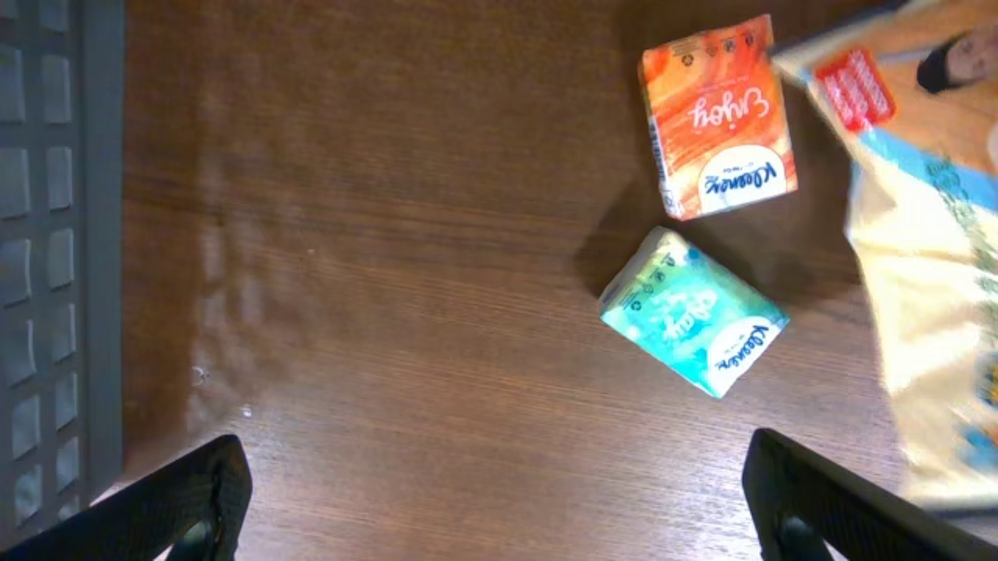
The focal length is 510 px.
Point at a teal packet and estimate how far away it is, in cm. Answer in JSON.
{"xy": [680, 306], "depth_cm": 23.5}
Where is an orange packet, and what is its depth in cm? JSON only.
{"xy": [719, 131], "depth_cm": 21.5}
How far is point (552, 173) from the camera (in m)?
0.25
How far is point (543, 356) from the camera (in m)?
0.28
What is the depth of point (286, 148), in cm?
26.0
